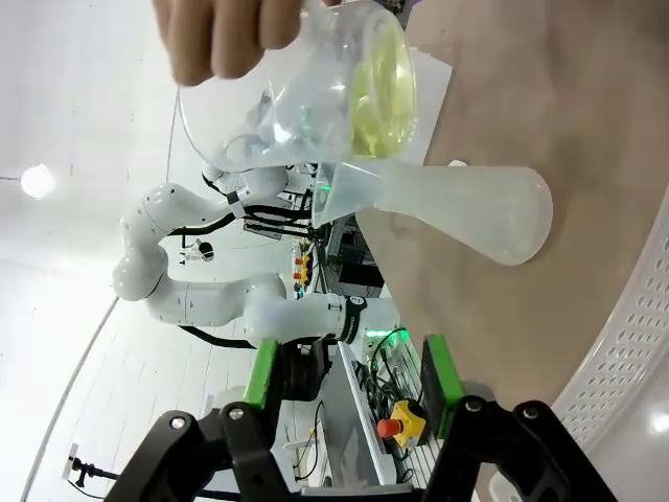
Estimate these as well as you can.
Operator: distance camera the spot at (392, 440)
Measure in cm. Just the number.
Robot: 84.0
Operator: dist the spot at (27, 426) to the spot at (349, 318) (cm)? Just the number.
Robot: 223.0
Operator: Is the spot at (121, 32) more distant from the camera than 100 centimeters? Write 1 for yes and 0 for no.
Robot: 1
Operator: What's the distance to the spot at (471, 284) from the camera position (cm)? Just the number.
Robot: 45.3
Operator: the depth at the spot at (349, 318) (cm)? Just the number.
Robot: 91.0
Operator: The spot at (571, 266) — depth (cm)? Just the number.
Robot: 29.8
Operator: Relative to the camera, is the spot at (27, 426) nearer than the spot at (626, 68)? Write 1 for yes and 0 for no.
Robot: 0
